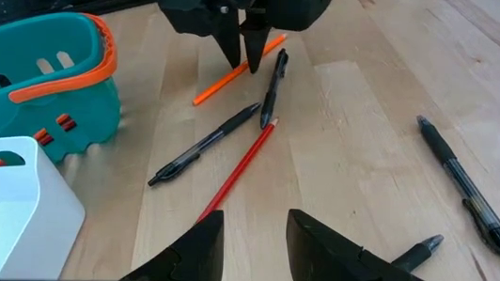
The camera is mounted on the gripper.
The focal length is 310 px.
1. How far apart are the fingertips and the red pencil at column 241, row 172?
Looks like 16.9 centimetres.
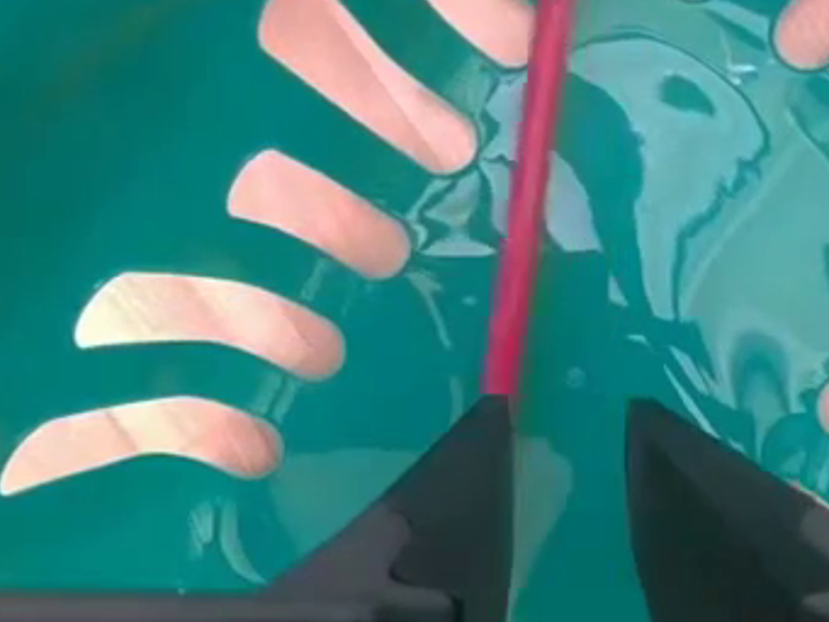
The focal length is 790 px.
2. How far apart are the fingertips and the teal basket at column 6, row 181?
Looks like 7.8 centimetres.
